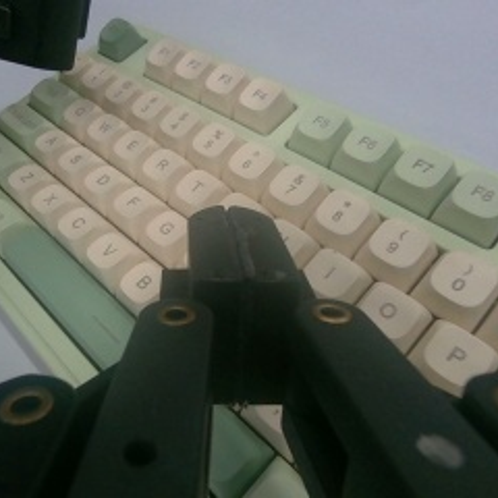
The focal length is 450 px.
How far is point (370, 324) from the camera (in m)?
0.071
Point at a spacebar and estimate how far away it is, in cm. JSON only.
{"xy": [96, 320], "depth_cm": 14.0}
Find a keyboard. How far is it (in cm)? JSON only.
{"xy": [486, 272], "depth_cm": 11.8}
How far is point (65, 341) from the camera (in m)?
0.143
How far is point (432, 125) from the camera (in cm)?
20.1
